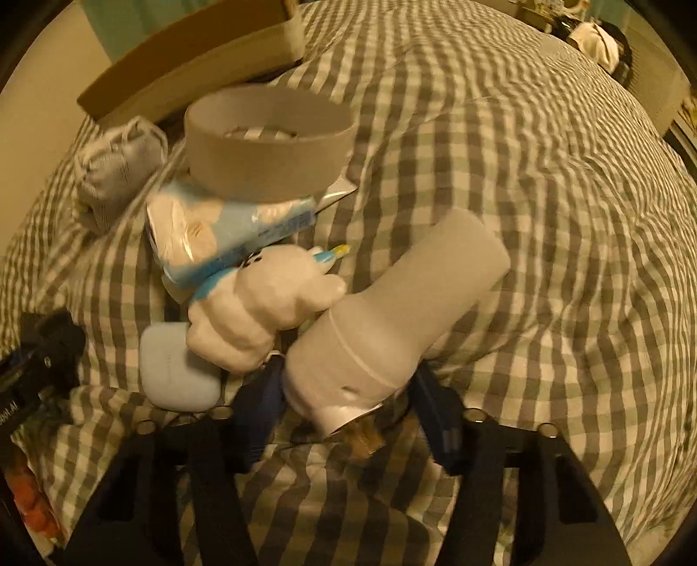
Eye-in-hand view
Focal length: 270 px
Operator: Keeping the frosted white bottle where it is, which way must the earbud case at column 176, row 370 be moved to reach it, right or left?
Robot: Right
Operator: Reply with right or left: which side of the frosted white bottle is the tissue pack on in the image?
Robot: Left
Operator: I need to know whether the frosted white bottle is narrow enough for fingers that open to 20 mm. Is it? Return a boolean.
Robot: False
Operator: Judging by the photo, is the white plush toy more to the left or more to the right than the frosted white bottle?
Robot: Left
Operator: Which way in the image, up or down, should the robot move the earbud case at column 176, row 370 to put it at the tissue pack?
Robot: Up
